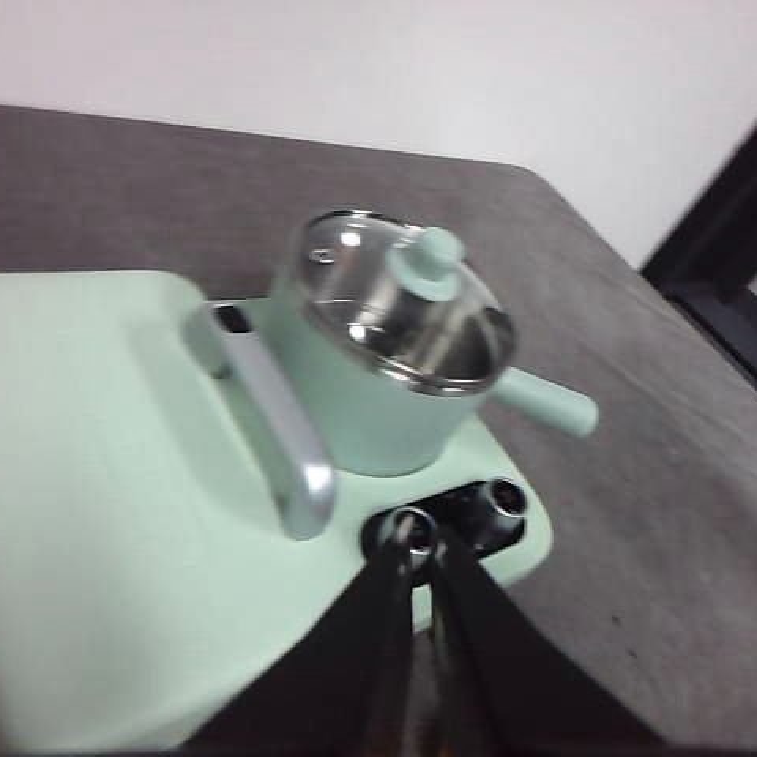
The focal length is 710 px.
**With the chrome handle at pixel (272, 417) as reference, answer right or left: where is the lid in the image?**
right

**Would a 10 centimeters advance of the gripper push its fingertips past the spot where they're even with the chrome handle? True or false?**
false

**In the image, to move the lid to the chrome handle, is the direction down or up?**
down

